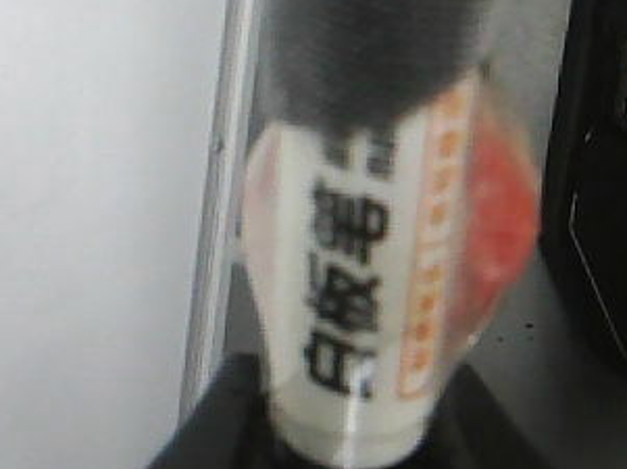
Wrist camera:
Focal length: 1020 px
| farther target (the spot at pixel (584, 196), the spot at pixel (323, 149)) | the spot at pixel (584, 196) |
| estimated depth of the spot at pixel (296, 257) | 10 centimeters |
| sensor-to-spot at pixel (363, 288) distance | 10 centimeters |
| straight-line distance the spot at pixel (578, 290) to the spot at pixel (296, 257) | 90 centimeters |
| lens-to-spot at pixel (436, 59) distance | 9 centimeters |
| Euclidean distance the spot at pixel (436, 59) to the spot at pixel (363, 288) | 2 centimeters |
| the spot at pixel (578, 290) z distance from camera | 96 centimeters |
